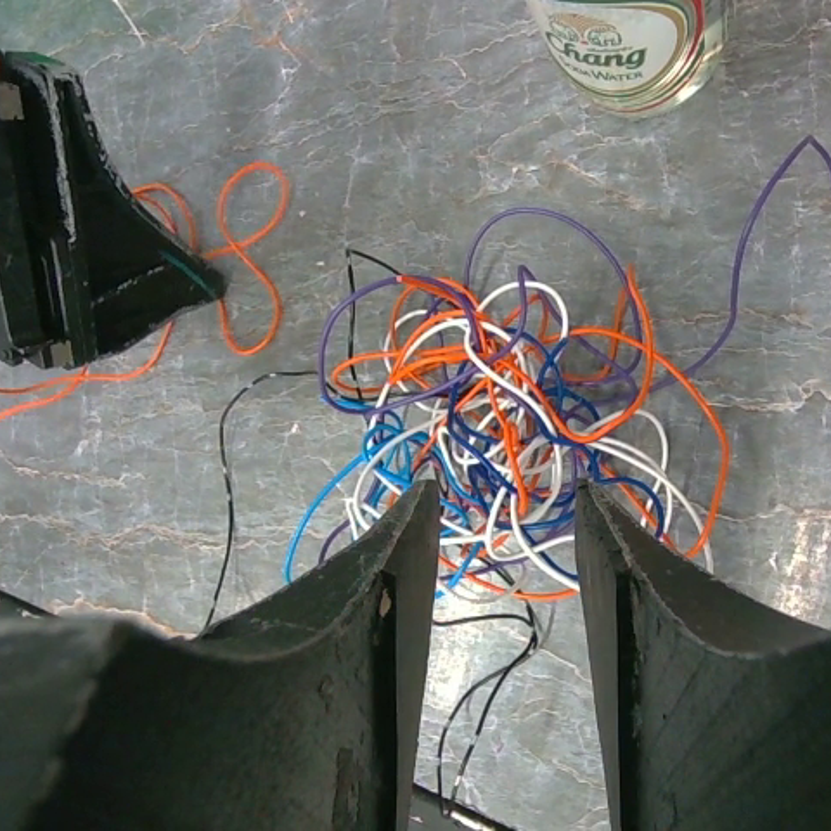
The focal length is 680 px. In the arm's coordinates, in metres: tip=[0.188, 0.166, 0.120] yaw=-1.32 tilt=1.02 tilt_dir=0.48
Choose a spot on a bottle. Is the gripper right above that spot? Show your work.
Bottle: pixel (639, 56)
Where the gripper would land: (604, 491)
Offset right in the picture ~ 0.025 m
Offset up in the picture ~ 0.133 m
Picture right, in the arm's axes = (cos(yaw), sin(yaw)) = (cos(-1.32), sin(-1.32)) = (0.248, -0.969)
Picture up, in the arm's axes = (-sin(yaw), cos(yaw)) = (0.969, 0.248)
Move = offset right * picture right + offset up * picture up = 0.025 * (0.248, -0.969) + 0.133 * (0.969, 0.248) = (0.135, 0.009) m
Goal = tip + move = (0.188, 0.166) + (0.135, 0.009) = (0.323, 0.175) m
Distance to move = sqrt(0.135**2 + 0.009**2) = 0.135 m
Lined up (within 0.02 m)? 0.135 >= 0.02, so no
